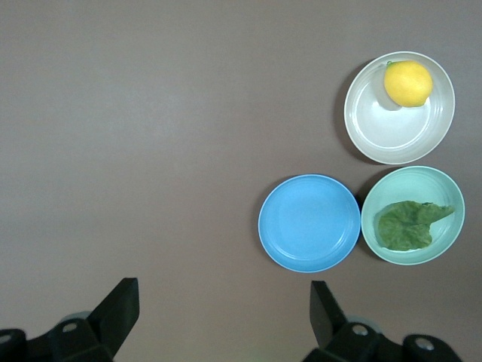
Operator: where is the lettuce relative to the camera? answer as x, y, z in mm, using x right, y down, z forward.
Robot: (324, 80, 572)
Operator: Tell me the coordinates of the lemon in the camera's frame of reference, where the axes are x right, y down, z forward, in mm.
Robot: (272, -164, 474)
